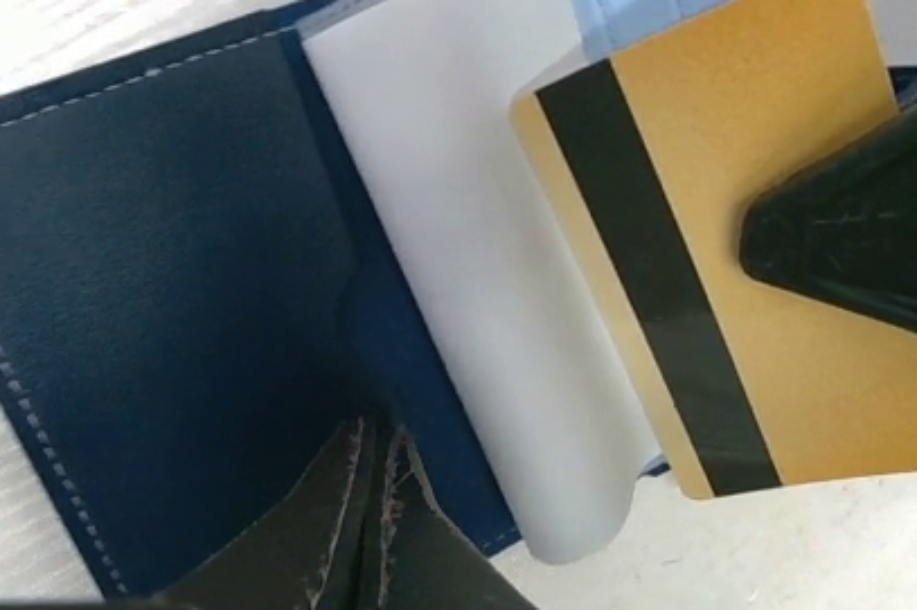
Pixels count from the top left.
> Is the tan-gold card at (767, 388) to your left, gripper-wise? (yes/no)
No.
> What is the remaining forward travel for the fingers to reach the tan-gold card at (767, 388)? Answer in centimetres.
1.0
